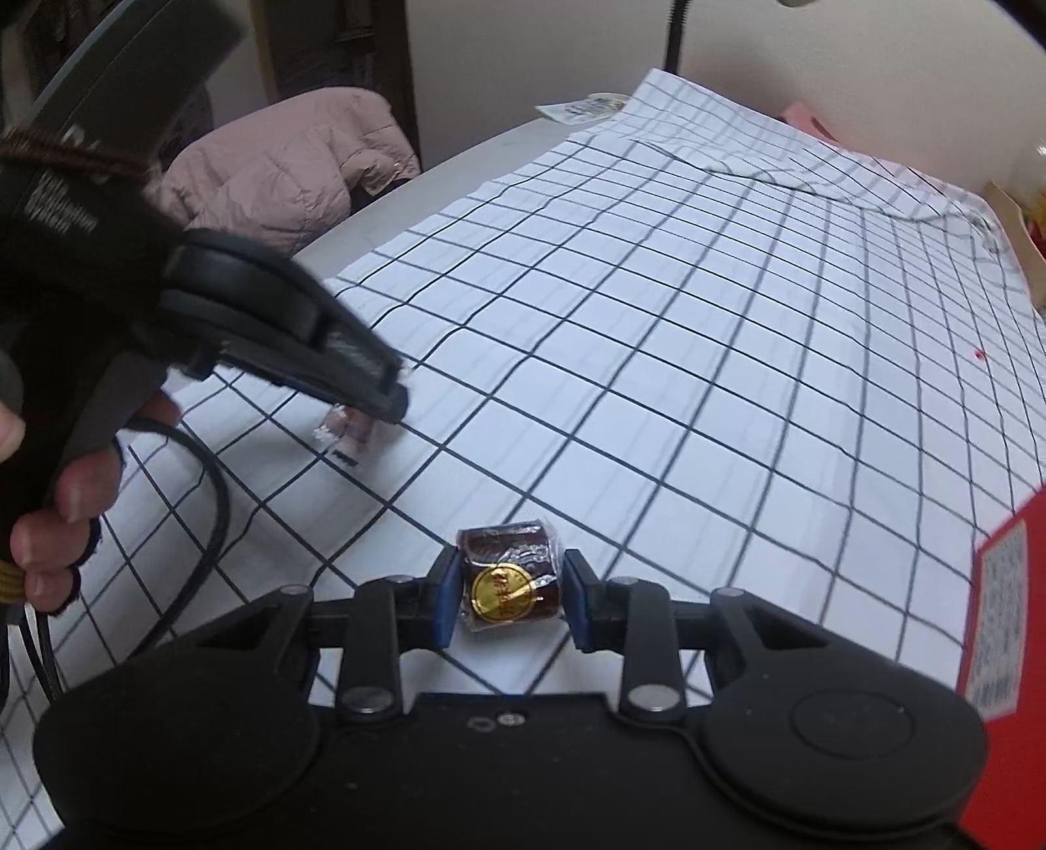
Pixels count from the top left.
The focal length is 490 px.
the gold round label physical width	0.7 in
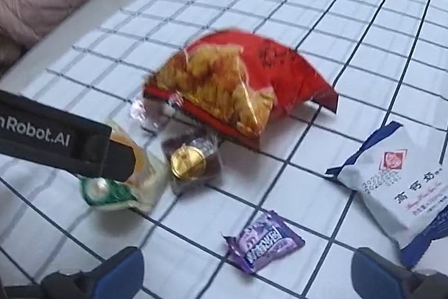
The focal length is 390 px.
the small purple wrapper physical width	0.9 in
